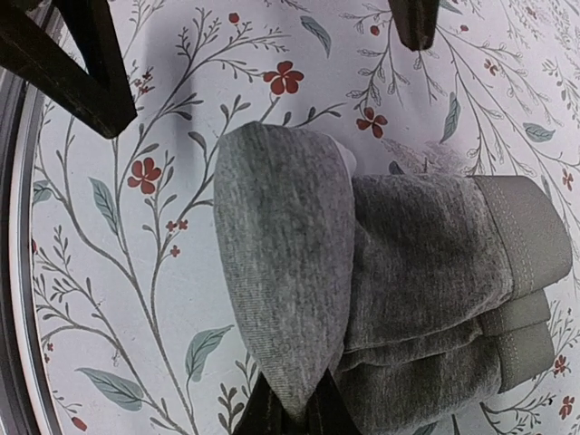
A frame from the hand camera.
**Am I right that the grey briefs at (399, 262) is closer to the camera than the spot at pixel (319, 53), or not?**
yes

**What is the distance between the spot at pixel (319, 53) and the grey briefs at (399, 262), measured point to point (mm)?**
107 mm

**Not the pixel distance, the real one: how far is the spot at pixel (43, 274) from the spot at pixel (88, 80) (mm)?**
93 mm

